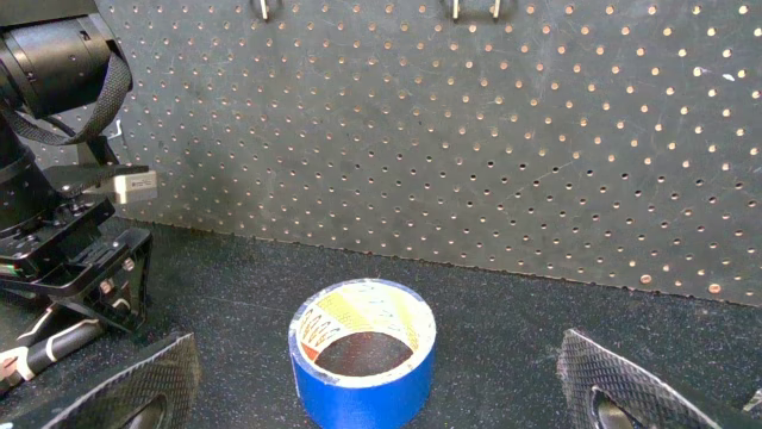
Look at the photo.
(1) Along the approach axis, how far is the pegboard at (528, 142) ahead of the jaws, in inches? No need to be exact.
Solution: I'd say 9 in.
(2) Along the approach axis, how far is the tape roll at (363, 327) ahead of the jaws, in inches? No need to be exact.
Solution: I'd say 6 in.
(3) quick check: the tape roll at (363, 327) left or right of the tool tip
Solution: left
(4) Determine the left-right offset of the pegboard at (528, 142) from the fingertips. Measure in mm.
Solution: About 114 mm to the right, I think.
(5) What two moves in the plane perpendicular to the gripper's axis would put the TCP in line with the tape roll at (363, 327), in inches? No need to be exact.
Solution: Move 1 in to the left and 6 in down.
